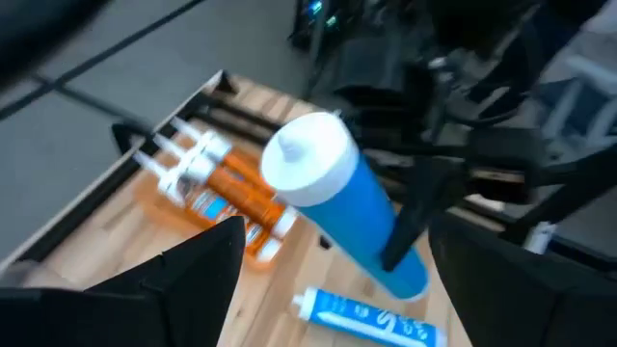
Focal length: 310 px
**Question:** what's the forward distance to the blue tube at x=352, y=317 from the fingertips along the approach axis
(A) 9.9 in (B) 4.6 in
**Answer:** (A)

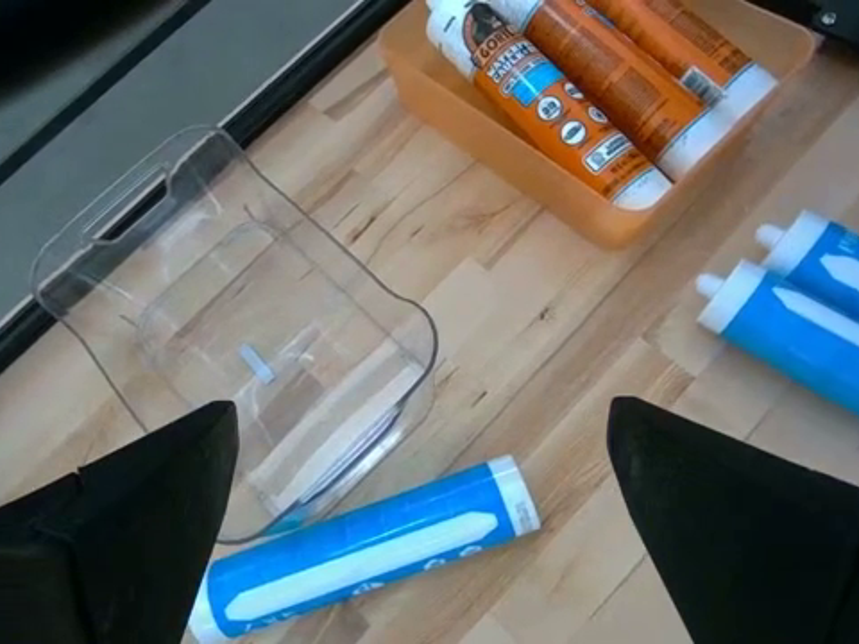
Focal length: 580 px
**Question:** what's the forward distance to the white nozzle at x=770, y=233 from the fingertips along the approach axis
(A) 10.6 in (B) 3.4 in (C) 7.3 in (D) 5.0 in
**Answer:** (A)

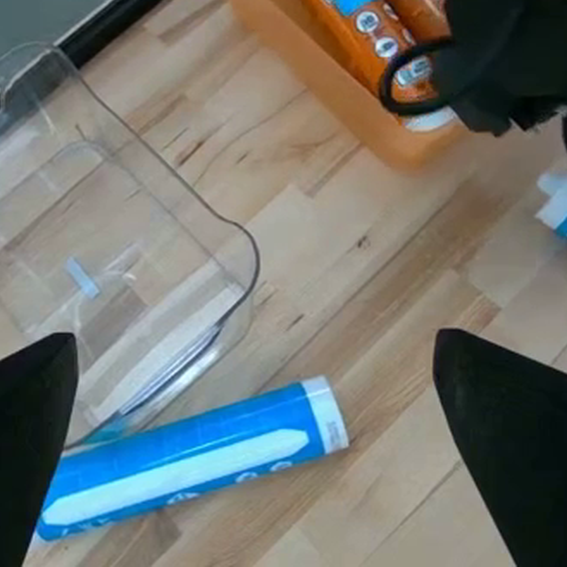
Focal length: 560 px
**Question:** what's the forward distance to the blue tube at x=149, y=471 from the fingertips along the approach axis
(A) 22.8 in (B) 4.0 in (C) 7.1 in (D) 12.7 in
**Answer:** (C)

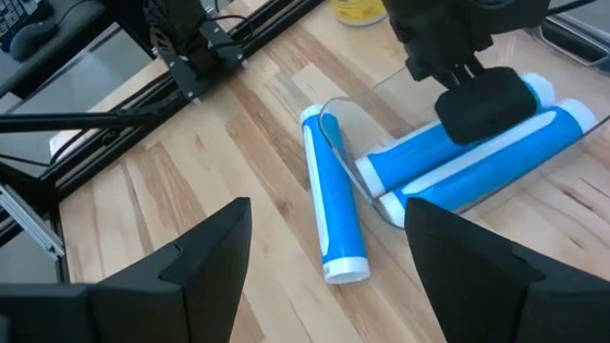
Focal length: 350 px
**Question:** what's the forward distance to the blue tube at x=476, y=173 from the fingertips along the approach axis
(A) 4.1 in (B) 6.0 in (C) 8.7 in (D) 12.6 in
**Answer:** (C)

